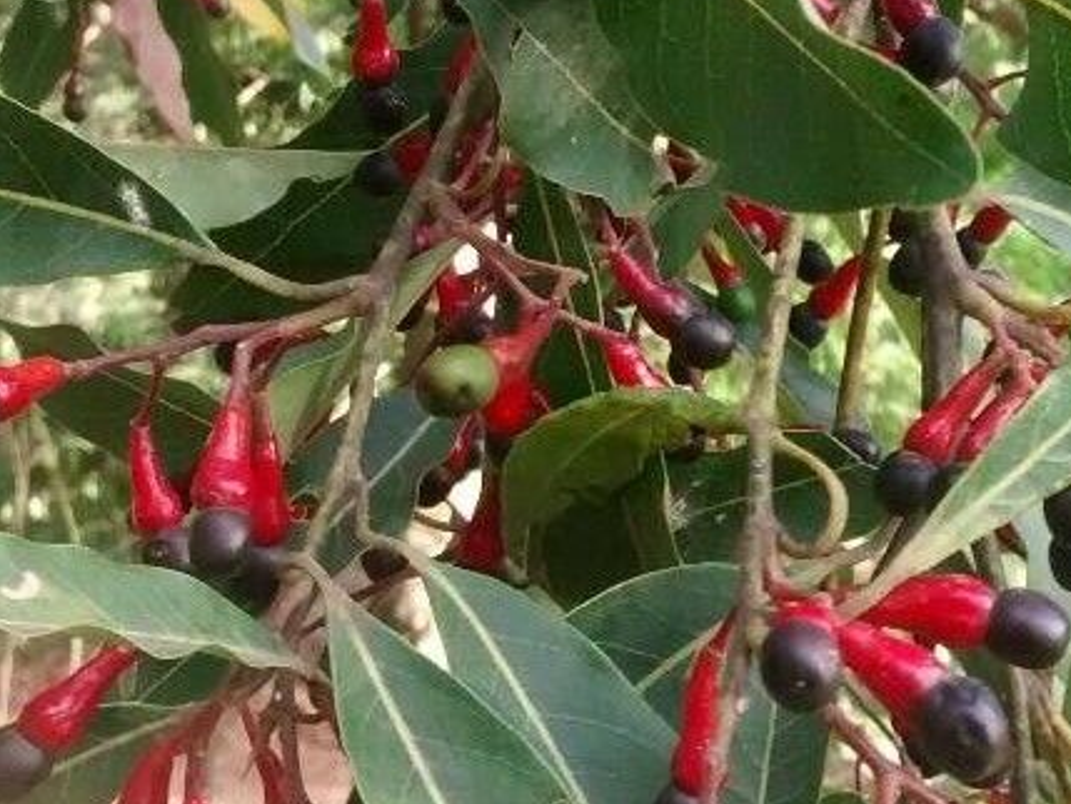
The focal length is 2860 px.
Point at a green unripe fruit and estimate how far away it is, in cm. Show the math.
Pixel: (458, 380)
Opposite edges: (418, 395), (495, 363)
Size in pixels = sqrt((495 - 418)**2 + (395 - 363)**2) = 83 px
Real size ~ 1.1 cm
Distance from the camera = focal length * real size / size in pixels = 2860 * 1.1 / 83 = 37.9 cm
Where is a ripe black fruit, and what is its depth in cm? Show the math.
Pixel: (964, 730)
Opposite edges: (937, 682), (994, 780)
Size in pixels = sqrt((994 - 937)**2 + (780 - 682)**2) = 113 px
Real size ~ 1.2 cm
Distance from the camera = focal length * real size / size in pixels = 2860 * 1.2 / 113 = 30.4 cm
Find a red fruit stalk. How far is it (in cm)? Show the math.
Pixel: (700, 712)
Opposite edges: (685, 792), (722, 620)
Size in pixels = sqrt((722 - 685)**2 + (792 - 620)**2) = 176 px
Real size ~ 2.0 cm
Distance from the camera = focal length * real size / size in pixels = 2860 * 2.0 / 176 = 32.5 cm
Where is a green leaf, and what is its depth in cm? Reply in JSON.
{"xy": [750, 33], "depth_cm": 33.4}
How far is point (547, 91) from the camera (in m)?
0.37
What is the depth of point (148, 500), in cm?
37.6
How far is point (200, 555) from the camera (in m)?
0.35
